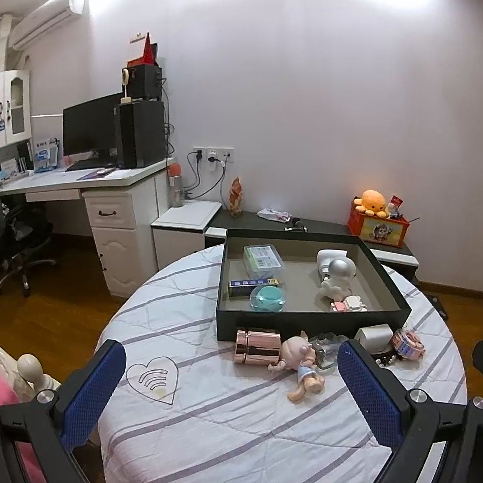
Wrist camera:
How wide is the rose-gold can at (257, 347) from the gripper's point of view?
A: 5 cm
B: 3 cm
Answer:
A
What's the range from the camera to the rose-gold can at (257, 347)?
A: 39 cm
B: 28 cm
Answer:
B
How much distance lies between the baby doll at (296, 353) and the rose-gold can at (257, 347), point to point?
A: 9 cm
B: 2 cm
C: 5 cm
Answer:
C
